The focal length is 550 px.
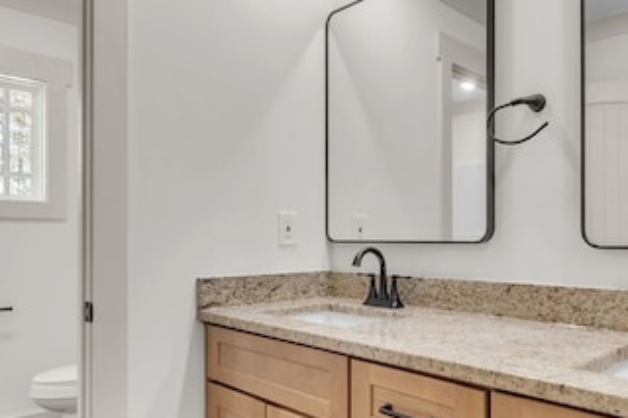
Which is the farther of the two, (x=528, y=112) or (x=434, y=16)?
(x=434, y=16)

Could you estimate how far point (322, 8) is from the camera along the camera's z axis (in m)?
2.26

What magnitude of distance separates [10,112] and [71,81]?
0.35m

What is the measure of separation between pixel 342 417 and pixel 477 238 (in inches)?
28.4

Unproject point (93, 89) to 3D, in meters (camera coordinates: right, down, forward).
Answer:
(-0.60, -0.32, 1.70)

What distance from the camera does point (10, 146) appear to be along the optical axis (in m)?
3.31

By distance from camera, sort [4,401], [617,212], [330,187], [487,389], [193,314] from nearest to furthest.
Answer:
[487,389], [617,212], [193,314], [330,187], [4,401]

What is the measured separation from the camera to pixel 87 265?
167 cm

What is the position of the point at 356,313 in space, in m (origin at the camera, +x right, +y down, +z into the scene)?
(0.15, 0.35, 1.82)

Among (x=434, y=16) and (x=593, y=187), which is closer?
(x=593, y=187)

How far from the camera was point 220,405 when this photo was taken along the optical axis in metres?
1.73

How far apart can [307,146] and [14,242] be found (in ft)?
6.10

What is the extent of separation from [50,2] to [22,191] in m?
1.02

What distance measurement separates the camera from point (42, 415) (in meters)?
3.13

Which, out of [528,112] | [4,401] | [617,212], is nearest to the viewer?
[617,212]

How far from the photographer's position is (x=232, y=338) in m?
1.69

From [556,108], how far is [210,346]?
1.28 meters

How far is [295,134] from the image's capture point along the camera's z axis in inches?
84.3

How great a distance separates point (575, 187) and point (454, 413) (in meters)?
0.79

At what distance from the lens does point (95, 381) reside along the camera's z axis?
5.36 feet

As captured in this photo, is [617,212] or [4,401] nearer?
[617,212]

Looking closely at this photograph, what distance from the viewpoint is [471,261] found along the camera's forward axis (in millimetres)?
1694

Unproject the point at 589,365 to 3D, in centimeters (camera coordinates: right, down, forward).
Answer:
(53, 30, 96)
